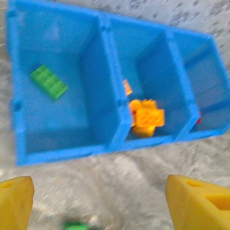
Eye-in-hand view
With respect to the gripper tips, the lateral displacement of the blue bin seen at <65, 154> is 5 centimetres left.
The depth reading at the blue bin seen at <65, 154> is 28 centimetres.
